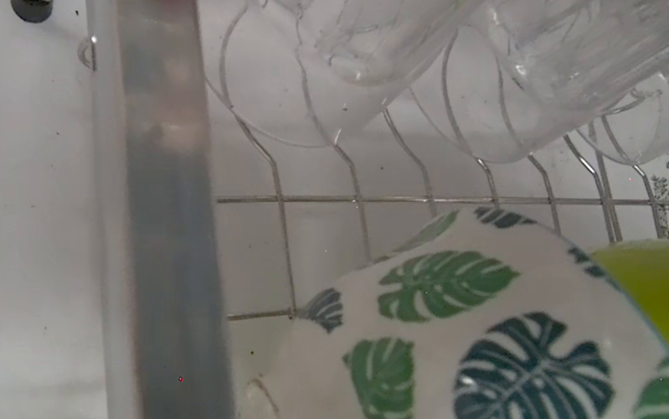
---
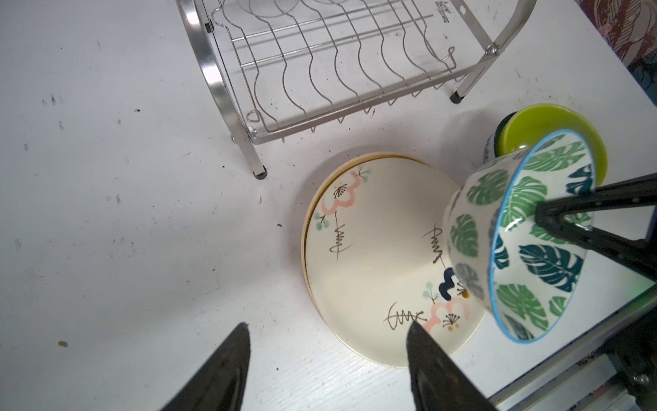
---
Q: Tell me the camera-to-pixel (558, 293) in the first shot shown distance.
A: 12 cm
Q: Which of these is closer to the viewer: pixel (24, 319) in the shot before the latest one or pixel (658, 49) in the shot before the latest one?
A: Pixel (24, 319) in the shot before the latest one
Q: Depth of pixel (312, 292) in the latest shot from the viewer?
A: 22 cm
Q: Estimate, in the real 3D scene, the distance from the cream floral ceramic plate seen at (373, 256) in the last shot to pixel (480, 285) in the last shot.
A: 13 cm
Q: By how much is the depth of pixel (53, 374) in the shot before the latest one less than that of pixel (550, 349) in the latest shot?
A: 9 cm
